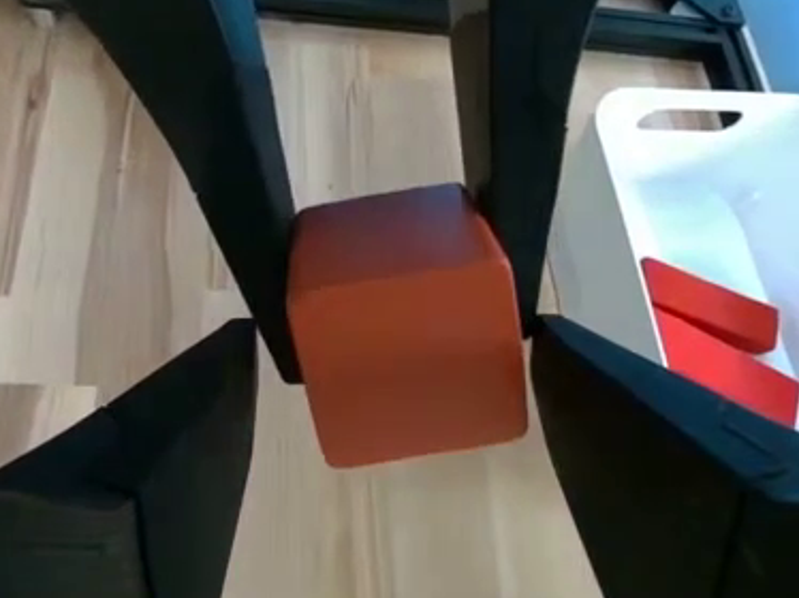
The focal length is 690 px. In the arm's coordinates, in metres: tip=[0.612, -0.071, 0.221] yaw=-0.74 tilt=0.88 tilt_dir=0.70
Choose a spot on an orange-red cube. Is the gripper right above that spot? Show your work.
Orange-red cube: pixel (404, 325)
Where the gripper would land: (405, 342)
Offset right in the picture ≈ -0.002 m
Offset up in the picture ≈ 0.001 m
Picture right, in the arm's axes = (cos(yaw), sin(yaw)) = (cos(-0.74), sin(-0.74)) = (0.738, -0.674)
Picture up, in the arm's axes = (-sin(yaw), cos(yaw)) = (0.674, 0.738)
Move = offset right × picture right + offset up × picture up = -0.002 × (0.738, -0.674) + 0.001 × (0.674, 0.738) = (-0.001, 0.002) m
Target = tip + move = (0.612, -0.071) + (-0.001, 0.002) = (0.611, -0.069) m
Length of the move = √((-0.001)² + 0.002²) = 0.002 m
Lined up (within 0.02 m)? 0.002 < 0.02, so yes
